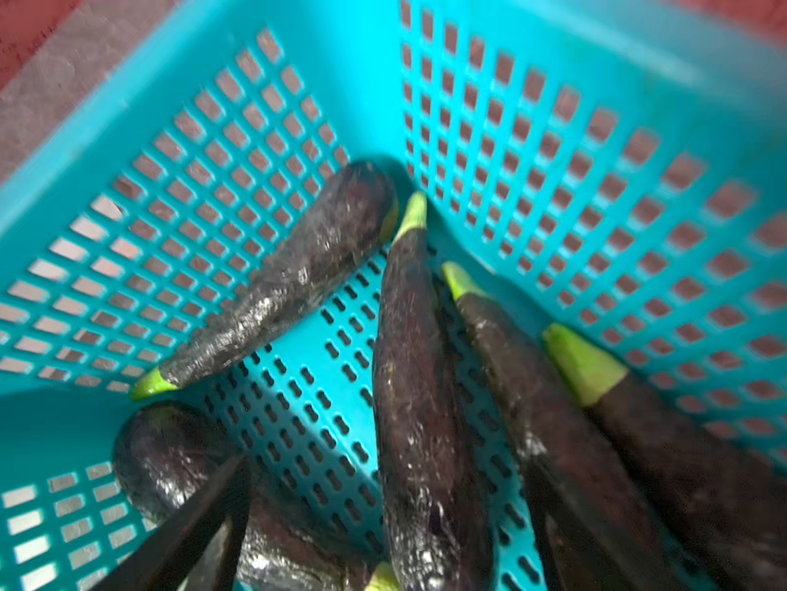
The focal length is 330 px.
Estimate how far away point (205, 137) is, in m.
0.131
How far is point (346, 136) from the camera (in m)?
0.168
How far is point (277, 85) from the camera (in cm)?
13.5
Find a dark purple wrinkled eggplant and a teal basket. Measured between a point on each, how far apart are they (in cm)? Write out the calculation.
Dark purple wrinkled eggplant: at (551, 432), depth ≈ 11.5 cm
Teal basket: at (633, 154), depth ≈ 8.5 cm
Gap in the image plane ≈ 7.9 cm
Depth gap = 11.5 - 8.5 = 3.0 cm
Distance = sqrt(gap in the image plane^2 + depth gap^2) = sqrt(7.9^2 + 3.0^2) = 8.5 cm
